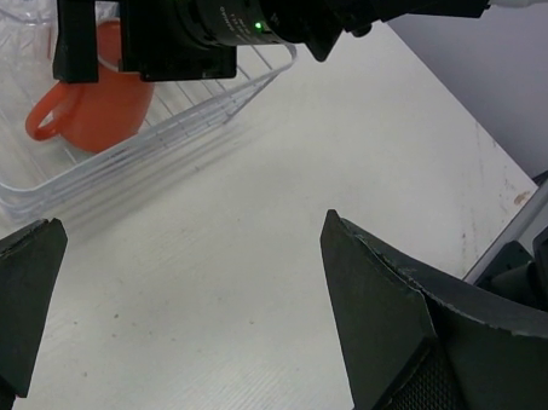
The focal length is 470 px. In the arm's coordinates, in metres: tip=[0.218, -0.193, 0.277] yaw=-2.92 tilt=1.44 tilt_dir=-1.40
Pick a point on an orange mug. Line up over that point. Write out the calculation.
Orange mug: at (99, 115)
Going straight down, the gripper lands at: (83, 391)
Gap right in the picture ≈ -0.025 m (as if seen from straight overhead; perspective puts the point's pixel right of the landing spot)
Gap up in the picture ≈ 0.176 m
Picture right, in the arm's axes = (cos(yaw), sin(yaw)) = (cos(-2.92), sin(-2.92)) = (-0.976, -0.220)
Picture up, in the arm's axes = (-sin(yaw), cos(yaw)) = (0.220, -0.976)
Move = gap right * picture right + gap up * picture up = -0.025 * (-0.976, -0.220) + 0.176 * (0.220, -0.976) = (0.063, -0.166) m
New position = tip + move = (0.218, -0.193) + (0.063, -0.166) = (0.281, -0.359) m
Length of the move = sqrt(0.063^2 + (-0.166)^2) = 0.178 m
Lined up to begin with (within 0.02 m)? 0.178 >= 0.02, so no
